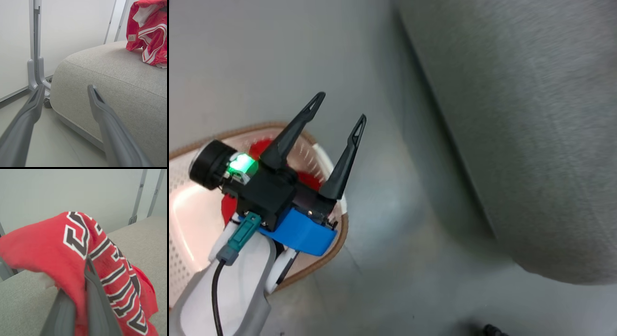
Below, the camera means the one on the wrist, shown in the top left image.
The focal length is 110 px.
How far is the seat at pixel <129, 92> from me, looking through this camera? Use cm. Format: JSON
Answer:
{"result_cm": 31.0}
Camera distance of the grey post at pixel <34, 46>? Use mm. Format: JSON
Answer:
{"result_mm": 588}
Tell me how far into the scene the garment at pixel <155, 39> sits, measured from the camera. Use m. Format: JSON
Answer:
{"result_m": 0.375}
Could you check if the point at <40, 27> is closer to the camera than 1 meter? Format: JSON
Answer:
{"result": true}
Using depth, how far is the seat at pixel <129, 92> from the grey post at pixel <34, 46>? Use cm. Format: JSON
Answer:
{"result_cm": 52.8}
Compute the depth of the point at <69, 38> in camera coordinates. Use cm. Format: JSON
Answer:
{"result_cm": 82.8}
